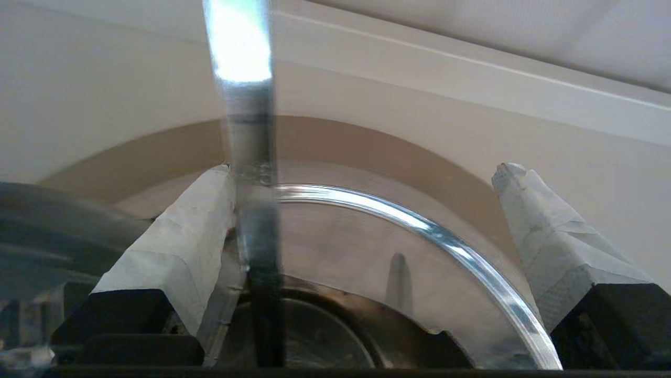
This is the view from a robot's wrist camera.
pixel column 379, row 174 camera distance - 18 cm
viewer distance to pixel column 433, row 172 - 19 cm
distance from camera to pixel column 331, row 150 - 18 cm
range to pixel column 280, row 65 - 20 cm
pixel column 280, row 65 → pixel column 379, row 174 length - 9 cm
